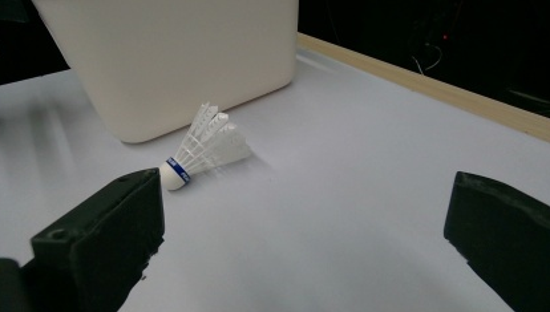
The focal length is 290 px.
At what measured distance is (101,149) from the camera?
307 millimetres

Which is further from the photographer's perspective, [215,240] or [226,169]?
[226,169]

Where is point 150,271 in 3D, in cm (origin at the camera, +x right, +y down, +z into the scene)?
(-8.6, 8.0, 19.9)

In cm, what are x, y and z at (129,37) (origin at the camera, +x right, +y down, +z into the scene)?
(-12.1, -9.8, 23.8)

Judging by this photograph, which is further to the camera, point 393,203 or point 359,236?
point 393,203

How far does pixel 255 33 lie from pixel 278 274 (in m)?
0.242

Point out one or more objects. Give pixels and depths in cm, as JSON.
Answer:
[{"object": "shuttlecock", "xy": [202, 152], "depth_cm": 25.0}, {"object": "bin", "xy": [173, 57], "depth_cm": 26.9}]

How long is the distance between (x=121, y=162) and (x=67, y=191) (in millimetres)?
52

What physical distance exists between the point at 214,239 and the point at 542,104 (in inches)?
54.90

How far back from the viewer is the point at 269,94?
1.241 feet

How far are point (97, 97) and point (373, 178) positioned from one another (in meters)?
0.261

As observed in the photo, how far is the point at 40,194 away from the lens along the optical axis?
0.260 meters

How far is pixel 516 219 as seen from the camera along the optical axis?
0.065m

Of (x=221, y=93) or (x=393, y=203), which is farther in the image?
(x=221, y=93)

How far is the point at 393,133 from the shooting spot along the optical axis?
304mm

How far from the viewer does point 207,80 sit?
12.01 inches

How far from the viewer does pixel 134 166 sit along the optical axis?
0.929 ft

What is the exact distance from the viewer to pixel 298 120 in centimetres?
33.2
